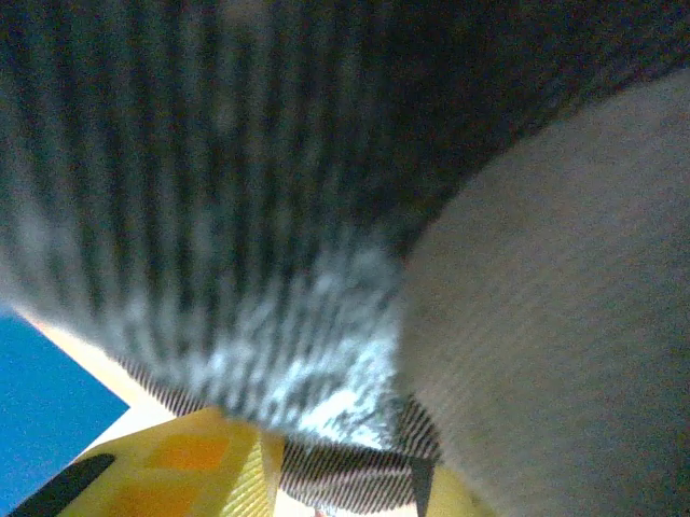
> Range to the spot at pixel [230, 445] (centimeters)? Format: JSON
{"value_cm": 6.7}
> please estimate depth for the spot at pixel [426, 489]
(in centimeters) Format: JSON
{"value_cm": 7.9}
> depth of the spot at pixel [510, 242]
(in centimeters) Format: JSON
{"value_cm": 5.0}
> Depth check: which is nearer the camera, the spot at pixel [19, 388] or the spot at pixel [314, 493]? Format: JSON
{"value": "spot at pixel [314, 493]"}
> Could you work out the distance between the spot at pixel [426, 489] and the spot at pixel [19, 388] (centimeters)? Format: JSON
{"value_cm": 50.1}
